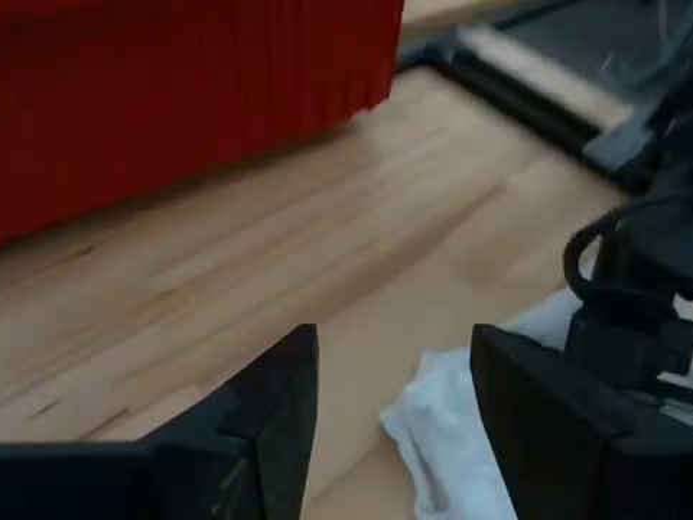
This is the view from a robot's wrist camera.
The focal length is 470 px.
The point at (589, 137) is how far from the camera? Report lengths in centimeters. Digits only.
63.6
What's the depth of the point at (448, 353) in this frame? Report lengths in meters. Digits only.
0.435
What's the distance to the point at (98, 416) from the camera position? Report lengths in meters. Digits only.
0.373
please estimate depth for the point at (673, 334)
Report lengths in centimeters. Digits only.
30.1
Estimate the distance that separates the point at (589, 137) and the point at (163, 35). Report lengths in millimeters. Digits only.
551
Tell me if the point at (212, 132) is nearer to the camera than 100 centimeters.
yes
